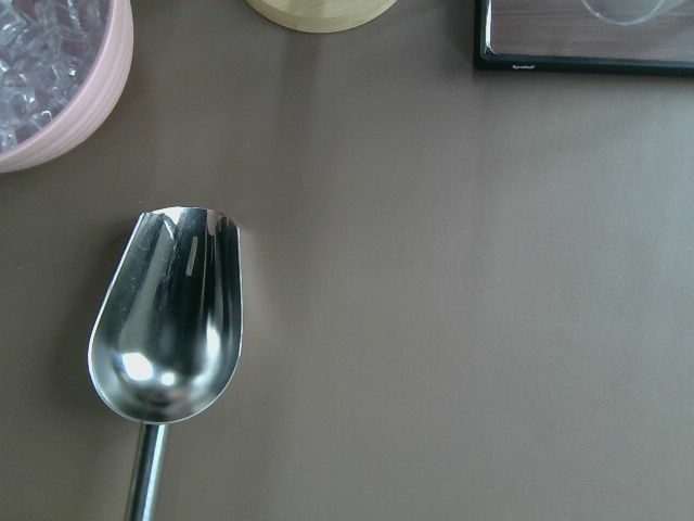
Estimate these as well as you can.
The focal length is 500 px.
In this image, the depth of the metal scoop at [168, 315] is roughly 34.7 centimetres.
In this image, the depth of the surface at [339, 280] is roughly 37.0 centimetres.
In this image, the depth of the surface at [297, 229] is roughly 37.2 centimetres.
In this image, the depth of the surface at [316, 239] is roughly 37.2 centimetres.
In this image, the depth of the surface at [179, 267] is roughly 35.3 centimetres.
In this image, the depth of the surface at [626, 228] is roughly 37.3 centimetres.
